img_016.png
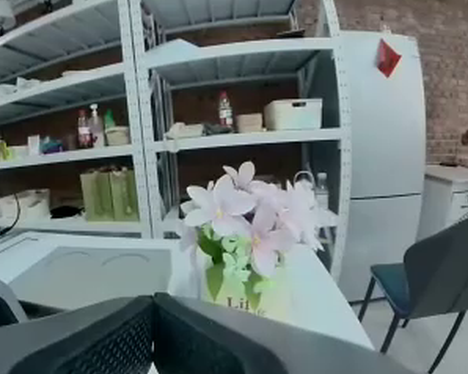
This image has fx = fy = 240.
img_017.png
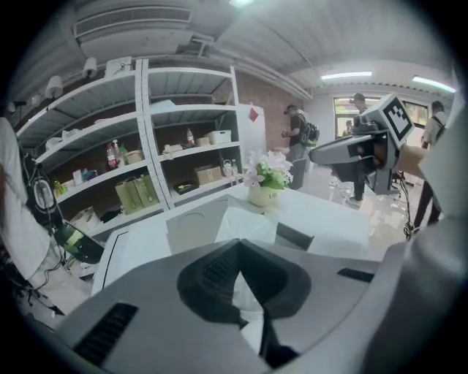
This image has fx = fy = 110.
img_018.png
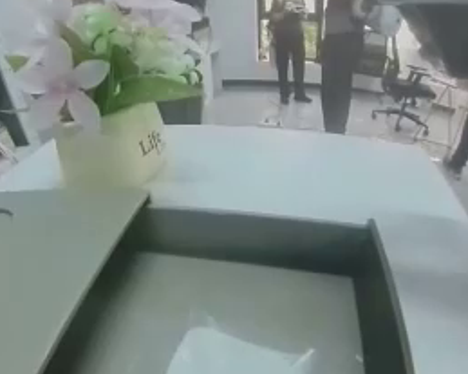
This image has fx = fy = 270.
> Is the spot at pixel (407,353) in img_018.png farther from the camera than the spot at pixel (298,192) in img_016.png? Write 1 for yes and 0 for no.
0
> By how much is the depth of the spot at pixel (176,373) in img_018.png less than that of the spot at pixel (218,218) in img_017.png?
0.6 ft
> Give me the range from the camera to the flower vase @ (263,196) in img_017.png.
approximately 1.3 ft
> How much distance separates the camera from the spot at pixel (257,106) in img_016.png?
approximately 5.7 ft
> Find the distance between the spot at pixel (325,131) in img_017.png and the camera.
approximately 9.7 ft
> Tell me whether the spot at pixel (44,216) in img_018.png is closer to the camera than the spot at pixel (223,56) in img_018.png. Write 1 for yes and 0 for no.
1
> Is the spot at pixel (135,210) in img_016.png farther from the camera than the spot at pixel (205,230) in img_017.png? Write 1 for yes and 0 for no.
1
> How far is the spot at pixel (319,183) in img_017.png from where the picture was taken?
approximately 7.5 ft
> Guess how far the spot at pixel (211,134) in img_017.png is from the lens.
approximately 3.9 ft
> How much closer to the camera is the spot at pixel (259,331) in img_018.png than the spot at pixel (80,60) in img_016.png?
4.5 ft
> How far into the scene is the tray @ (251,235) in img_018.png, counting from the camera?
approximately 0.6 ft
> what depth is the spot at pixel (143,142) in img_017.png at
approximately 2.4 ft
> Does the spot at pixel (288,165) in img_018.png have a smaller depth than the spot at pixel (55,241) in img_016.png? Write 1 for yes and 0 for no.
1
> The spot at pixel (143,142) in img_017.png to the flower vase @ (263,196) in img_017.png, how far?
approximately 3.3 ft
